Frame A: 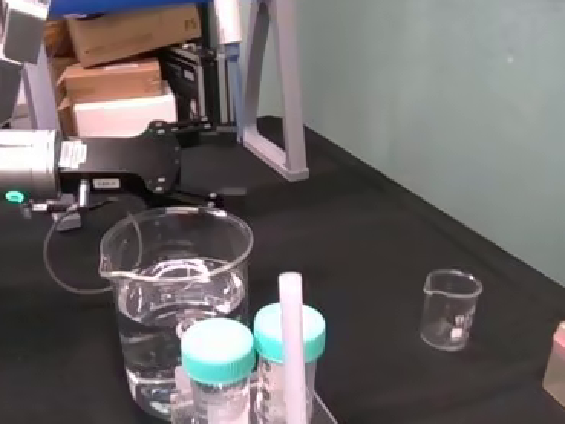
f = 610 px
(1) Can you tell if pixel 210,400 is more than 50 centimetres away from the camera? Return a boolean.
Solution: false
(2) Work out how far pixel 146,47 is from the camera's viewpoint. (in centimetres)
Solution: about 192.7 centimetres
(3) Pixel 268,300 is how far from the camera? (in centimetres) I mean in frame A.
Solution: about 52.6 centimetres
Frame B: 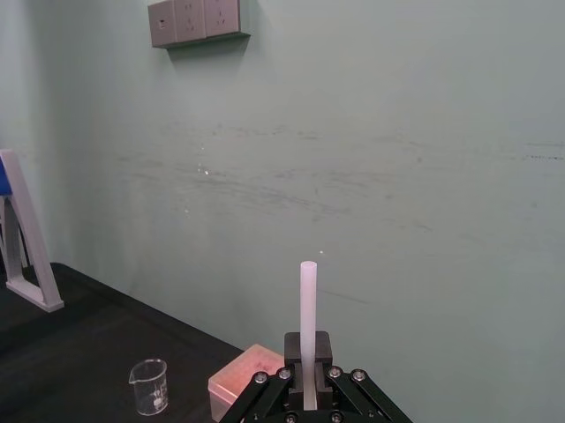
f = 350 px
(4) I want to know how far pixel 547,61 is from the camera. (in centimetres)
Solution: about 45.5 centimetres
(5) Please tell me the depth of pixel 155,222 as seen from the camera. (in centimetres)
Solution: about 101.9 centimetres
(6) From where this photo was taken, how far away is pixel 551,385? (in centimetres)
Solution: about 53.6 centimetres
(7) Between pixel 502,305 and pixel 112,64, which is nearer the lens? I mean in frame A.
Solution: pixel 502,305
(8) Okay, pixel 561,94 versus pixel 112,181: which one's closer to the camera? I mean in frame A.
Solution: pixel 112,181
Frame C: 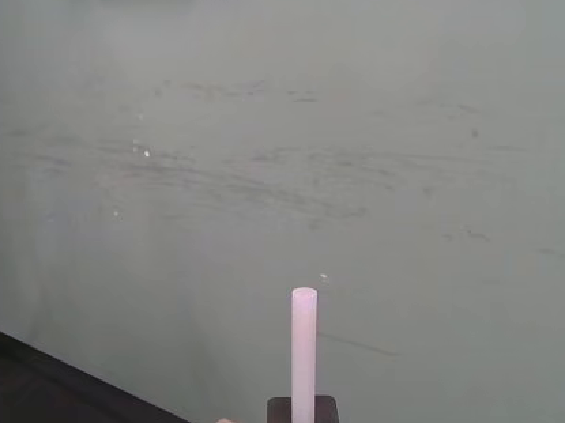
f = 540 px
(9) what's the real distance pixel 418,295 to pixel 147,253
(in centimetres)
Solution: about 46.7 centimetres
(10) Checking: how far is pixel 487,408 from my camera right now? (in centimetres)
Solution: about 63.6 centimetres
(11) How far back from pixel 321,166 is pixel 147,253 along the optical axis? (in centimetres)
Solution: about 21.4 centimetres
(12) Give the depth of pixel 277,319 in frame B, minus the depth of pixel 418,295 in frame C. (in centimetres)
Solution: 18.7 centimetres
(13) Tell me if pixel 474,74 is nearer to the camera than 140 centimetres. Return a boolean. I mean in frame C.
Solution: true
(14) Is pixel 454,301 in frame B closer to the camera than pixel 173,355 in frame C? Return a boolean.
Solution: true
